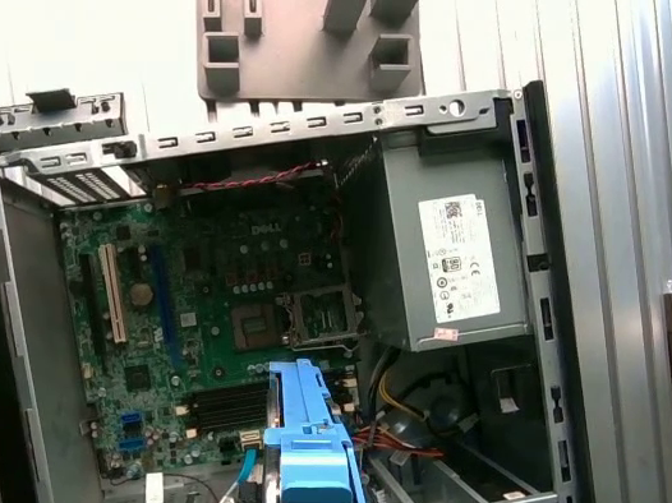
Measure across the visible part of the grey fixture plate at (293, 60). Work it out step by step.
True span ≈ 18.9 cm
Edge pixels: (198, 50), (418, 50)
Span in pixels = 418 - 198 = 220 px
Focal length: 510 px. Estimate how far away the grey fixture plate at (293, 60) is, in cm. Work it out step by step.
Depth = focal length · true span / span in pixels = 510 · 18.9 / 220 = 43.8 cm
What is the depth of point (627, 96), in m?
0.489
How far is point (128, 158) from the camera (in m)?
0.293
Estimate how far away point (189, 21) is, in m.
0.465
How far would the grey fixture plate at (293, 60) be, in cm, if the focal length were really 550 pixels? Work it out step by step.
Depth = focal length · true span / span in pixels = 550 · 18.9 / 220 = 47.2 cm
